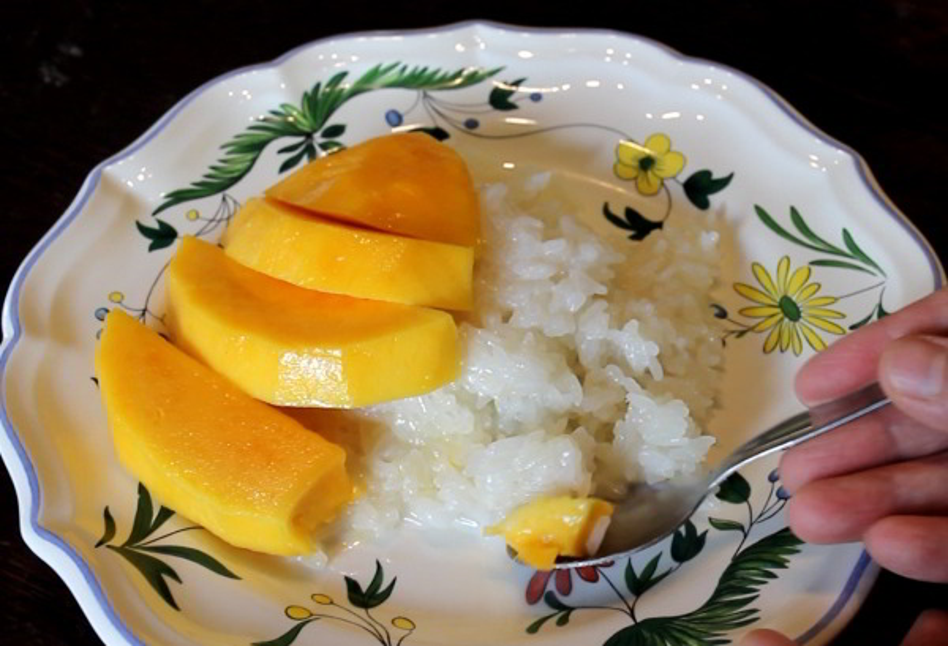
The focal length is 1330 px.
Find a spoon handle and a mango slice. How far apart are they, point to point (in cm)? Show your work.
Spoon handle: at (805, 427), depth ≈ 35.6 cm
Mango slice: at (302, 335), depth ≈ 37.4 cm
Difference in the image plane ≈ 13.9 cm
Depth difference = 37.4 - 35.6 = 1.8 cm
Total distance = √(difference in the image plane² + depth difference²) = √(13.9² + 1.8²) = 14.0 cm
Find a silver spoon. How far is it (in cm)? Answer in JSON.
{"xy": [688, 498], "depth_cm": 37.9}
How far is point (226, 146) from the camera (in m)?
0.47
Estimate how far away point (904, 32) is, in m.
0.55
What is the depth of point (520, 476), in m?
0.38
